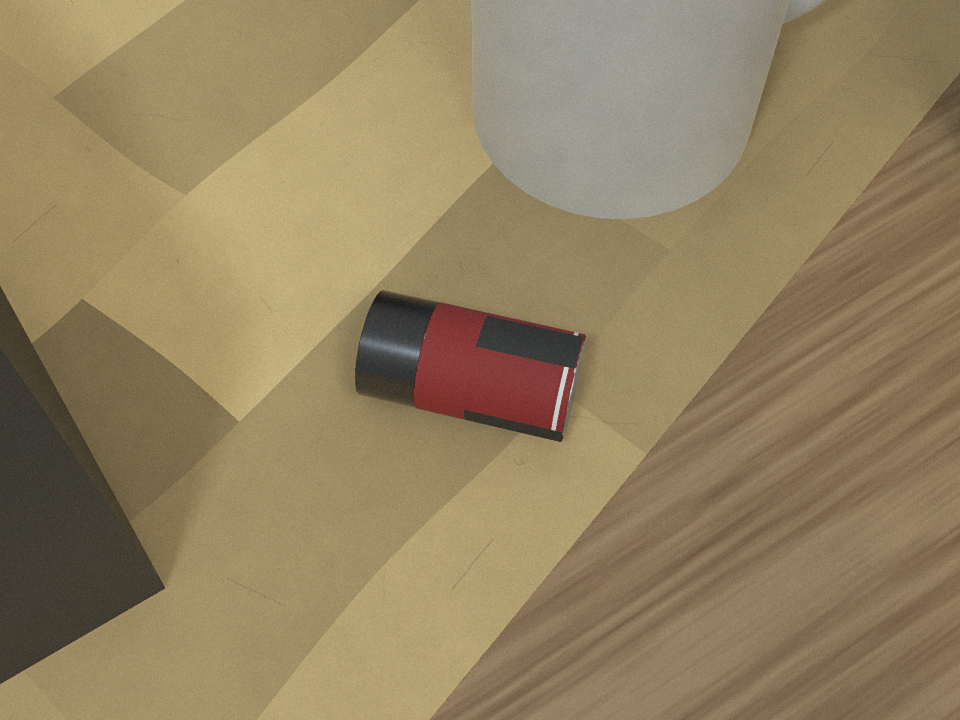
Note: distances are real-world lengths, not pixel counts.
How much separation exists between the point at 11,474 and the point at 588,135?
0.520 ft

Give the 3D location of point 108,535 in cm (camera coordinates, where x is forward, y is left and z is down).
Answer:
(24.2, 7.4, 3.5)

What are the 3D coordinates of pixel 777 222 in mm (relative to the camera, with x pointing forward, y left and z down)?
(325, -79, -37)

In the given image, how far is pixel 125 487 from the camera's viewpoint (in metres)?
0.288

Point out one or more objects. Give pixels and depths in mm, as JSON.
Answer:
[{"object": "battery", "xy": [469, 364], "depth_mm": 276}]

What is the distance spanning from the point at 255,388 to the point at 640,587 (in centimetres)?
10.5

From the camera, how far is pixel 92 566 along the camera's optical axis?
24.8cm

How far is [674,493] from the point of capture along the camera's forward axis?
0.288 meters

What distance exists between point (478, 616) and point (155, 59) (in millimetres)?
191

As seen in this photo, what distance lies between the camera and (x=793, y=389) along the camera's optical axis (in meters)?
0.302

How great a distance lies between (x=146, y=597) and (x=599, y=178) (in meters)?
0.150

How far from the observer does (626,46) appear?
0.886 feet

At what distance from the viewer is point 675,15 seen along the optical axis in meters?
0.262

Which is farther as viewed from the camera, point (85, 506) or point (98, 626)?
point (98, 626)

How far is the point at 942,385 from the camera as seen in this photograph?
11.90 inches

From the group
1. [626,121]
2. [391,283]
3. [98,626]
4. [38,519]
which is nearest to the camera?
[38,519]

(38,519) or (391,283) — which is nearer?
(38,519)

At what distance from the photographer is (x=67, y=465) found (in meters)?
0.215
